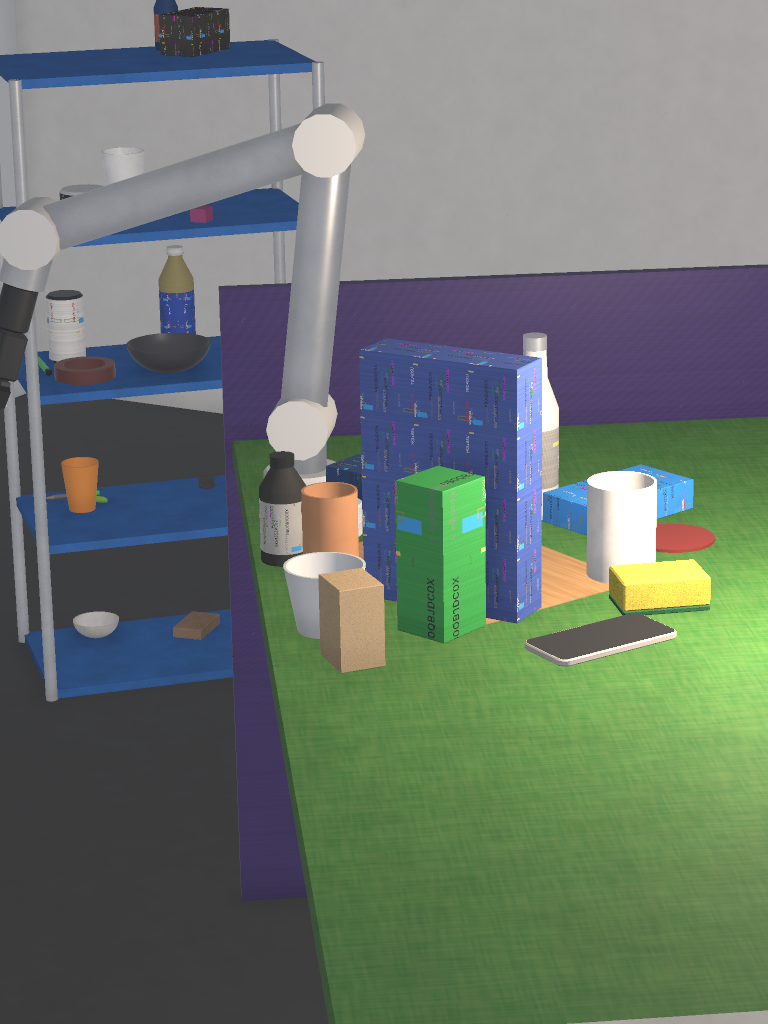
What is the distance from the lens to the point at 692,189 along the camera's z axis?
566.3 cm

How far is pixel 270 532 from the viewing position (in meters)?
3.131

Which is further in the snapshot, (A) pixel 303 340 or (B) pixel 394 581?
(A) pixel 303 340

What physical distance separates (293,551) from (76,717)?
1523 mm

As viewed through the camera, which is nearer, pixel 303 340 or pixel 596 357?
pixel 303 340

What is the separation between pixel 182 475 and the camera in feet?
19.459

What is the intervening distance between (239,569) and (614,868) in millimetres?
1458

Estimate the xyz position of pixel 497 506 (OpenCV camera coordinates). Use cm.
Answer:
(12.6, -0.6, 290.7)

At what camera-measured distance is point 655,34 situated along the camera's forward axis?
5604 millimetres

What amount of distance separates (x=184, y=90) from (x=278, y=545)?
327.1cm

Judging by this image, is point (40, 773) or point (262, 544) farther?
point (40, 773)

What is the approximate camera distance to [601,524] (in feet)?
9.982

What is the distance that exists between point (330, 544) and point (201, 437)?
319.6cm

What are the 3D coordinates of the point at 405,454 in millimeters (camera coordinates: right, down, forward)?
(24, -65, 2950)

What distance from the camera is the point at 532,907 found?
226.6 cm

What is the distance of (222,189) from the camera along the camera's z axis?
10.806 ft

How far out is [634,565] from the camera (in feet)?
9.845
